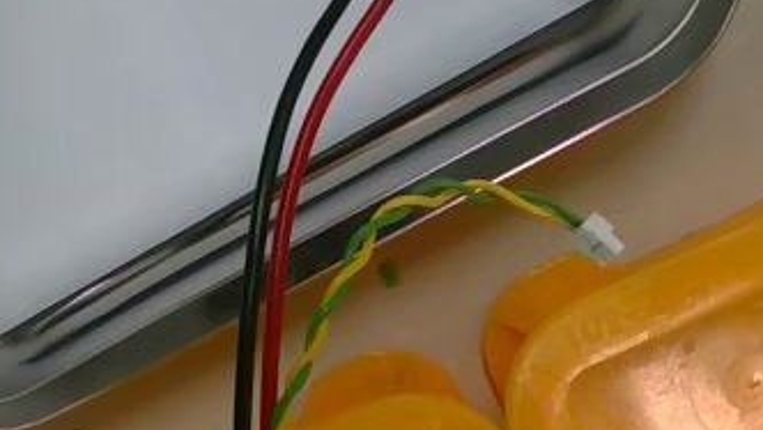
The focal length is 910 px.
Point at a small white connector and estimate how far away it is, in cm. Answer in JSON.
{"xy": [596, 237], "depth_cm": 26.2}
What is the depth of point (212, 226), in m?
0.27
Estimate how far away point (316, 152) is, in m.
0.26
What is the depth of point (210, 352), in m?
0.28
